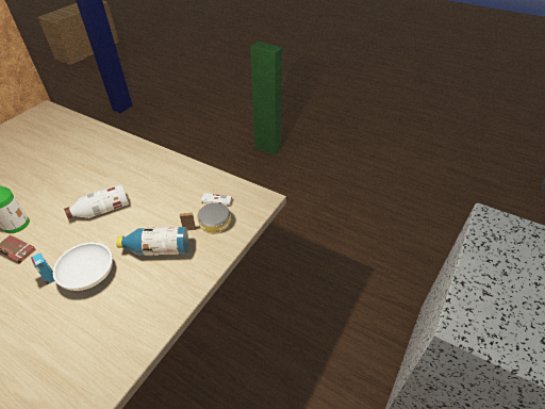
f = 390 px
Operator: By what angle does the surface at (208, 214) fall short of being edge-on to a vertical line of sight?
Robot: Roughly 90 degrees
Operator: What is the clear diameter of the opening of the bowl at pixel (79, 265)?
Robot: Roughly 12.1 centimetres
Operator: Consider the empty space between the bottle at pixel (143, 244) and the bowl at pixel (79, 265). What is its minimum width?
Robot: Roughly 1.8 centimetres
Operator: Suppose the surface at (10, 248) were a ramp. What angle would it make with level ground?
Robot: Roughly 1 degree
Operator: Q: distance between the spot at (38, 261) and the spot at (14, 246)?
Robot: Roughly 16.4 centimetres
